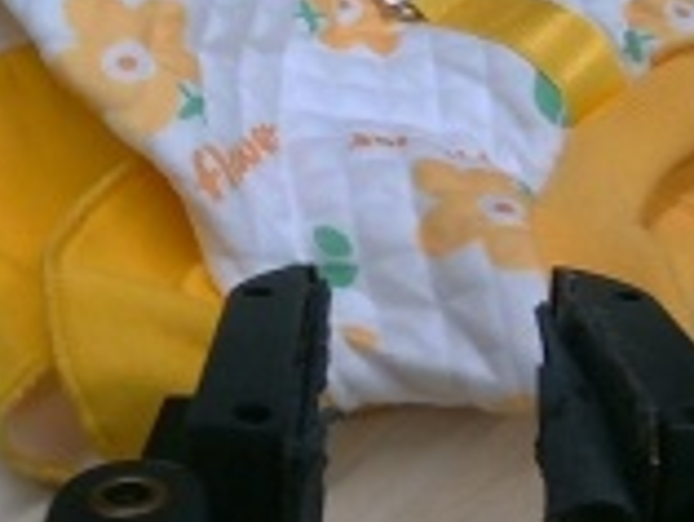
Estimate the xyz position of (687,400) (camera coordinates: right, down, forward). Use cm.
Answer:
(2.8, 1.1, 7.7)

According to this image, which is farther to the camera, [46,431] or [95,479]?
[46,431]

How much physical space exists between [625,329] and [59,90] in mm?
131

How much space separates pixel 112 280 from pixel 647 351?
0.313 ft

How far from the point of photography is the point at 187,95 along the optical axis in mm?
170

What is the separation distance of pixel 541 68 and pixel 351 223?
61 mm

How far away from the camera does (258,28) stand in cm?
19.8

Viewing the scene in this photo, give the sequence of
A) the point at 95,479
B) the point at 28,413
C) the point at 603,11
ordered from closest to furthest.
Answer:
the point at 95,479 < the point at 28,413 < the point at 603,11

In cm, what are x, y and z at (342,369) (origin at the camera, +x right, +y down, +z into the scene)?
(-0.1, 1.8, 16.2)

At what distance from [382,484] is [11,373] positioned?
67 mm

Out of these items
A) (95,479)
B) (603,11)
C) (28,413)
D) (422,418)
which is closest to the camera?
(95,479)

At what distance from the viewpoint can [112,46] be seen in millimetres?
168

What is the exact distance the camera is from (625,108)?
20.4cm

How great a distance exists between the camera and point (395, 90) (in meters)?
0.204

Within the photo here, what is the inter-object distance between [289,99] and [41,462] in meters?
0.085

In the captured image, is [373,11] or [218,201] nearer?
[218,201]

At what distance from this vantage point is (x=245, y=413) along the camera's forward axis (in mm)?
78

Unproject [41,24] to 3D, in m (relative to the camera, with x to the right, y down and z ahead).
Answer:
(-0.053, -0.041, 0.168)

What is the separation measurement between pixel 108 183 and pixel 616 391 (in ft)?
0.358

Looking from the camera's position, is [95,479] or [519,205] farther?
[519,205]

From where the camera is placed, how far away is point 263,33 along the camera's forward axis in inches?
7.81

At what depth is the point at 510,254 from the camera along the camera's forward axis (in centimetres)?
16.4

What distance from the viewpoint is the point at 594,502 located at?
0.077m
